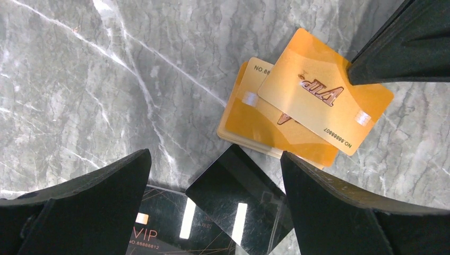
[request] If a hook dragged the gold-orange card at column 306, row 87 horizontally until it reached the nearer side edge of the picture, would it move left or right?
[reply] right
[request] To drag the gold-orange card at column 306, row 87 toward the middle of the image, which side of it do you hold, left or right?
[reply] left
